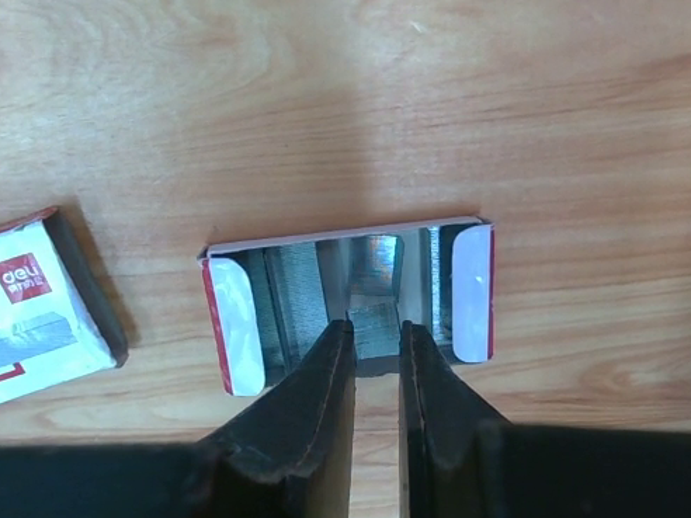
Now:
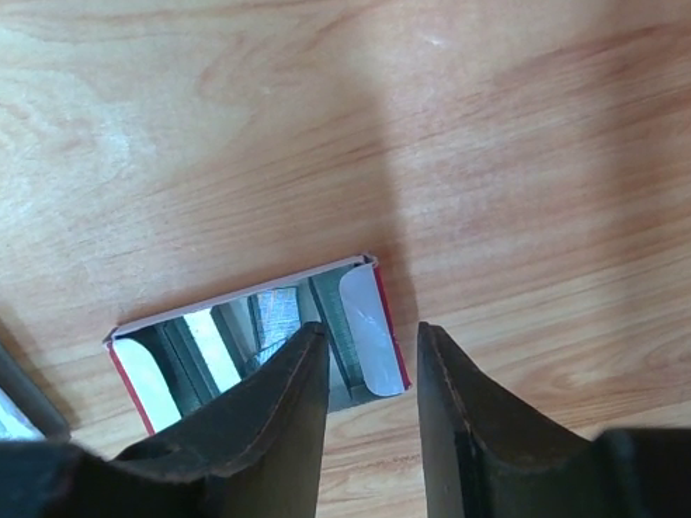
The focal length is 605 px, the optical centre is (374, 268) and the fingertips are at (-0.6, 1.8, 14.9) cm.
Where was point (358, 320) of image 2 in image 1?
[461, 282]
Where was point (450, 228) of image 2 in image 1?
[561, 207]
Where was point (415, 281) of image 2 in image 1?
[515, 254]
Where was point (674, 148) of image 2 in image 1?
out of view
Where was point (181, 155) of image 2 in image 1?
[321, 77]
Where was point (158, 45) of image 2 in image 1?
out of view
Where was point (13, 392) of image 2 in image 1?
[85, 295]
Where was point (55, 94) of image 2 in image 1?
out of view
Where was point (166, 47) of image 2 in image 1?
out of view
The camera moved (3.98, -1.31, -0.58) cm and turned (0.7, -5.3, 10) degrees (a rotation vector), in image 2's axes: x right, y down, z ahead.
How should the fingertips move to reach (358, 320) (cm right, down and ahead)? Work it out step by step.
Same point in image 1: (461, 282)
Lens distortion: small
Without the rotation = (461, 282) rotated by (-0.7, 5.3, -10) degrees = (521, 269)
Shift in x = 521 - 358 = 163 px
Pixels from centre = 521 - 374 = 147 px
Depth = (focal length × move right - pixels from centre × move ahead) / shift = (605 × 3.98 - 147 × (-0.58)) / 163 = (2407.9 - (-85.26)) / 163 = 2493.16 / 163 = 15.3 cm
Right of the camera = (x - centre x) × depth / focal length = (358 - 374) × 15.3 / 605 = -0.4 cm
Down from the camera = (y - centre y) × depth / focal length = (320 - 268) × 15.3 / 605 = 1.3 cm
From the fingertips = (right, down, depth) - fingertips = (-0.4, 1.3, 15.3) - (-0.6, 1.8, 14.9) = (0.2, -0.5, 0.4) cm
Would closing now pinch that exact spot? maybe
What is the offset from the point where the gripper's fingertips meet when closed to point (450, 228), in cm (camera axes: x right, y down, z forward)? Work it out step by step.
Same point in image 1: (561, 207)
Lens distortion: small
Without the rotation = (561, 207) rotated by (-0.7, 5.3, -10) degrees = (610, 175)
Shift in x = 610 - 450 = 160 px
Pixels from centre = 610 - 374 = 236 px
Depth = (focal length × move right - pixels from centre × move ahead) / shift = (605 × 3.98 - 236 × (-0.58)) / 160 = (2407.9 - (-136.88)) / 160 = 2544.78 / 160 = 15.9 cm
Right of the camera = (x - centre x) × depth / focal length = (450 - 374) × 15.9 / 605 = 2.0 cm
Down from the camera = (y - centre y) × depth / focal length = (228 - 268) × 15.9 / 605 = -1.1 cm
From the fingertips = (right, down, depth) - fingertips = (2.0, -1.1, 15.9) - (-0.6, 1.8, 14.9) = (2.6, -2.9, 1.0) cm
Would closing now pinch that exact spot? no
